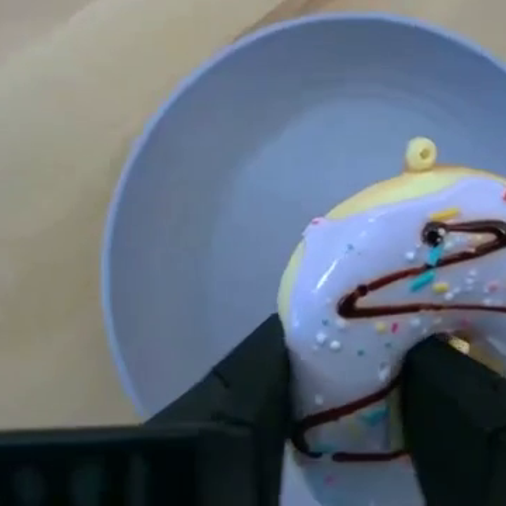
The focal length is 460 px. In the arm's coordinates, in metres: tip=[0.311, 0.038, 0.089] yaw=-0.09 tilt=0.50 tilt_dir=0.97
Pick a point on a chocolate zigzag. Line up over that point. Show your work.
Chocolate zigzag: pixel (470, 307)
Spot straight below the gripper: (269, 318)
Error right in the picture ≈ 0.014 m
Error up in the picture ≈ 0.008 m
Picture right, in the arm's axes = (cos(yaw), sin(yaw)) = (cos(-0.09), sin(-0.09)) = (0.996, -0.090)
Picture up, in the arm's axes = (-sin(yaw), cos(yaw)) = (0.090, 0.996)
Move = error right × picture right + error up × picture up = 0.014 × (0.996, -0.090) + 0.008 × (0.090, 0.996) = (0.015, 0.007) m
Target = tip + move = (0.311, 0.038) + (0.015, 0.007) = (0.326, 0.045) m
Distance to move = √(0.015² + 0.007²) = 0.017 m
Already lined up (within 0.02 m)? 0.017 < 0.02, so yes
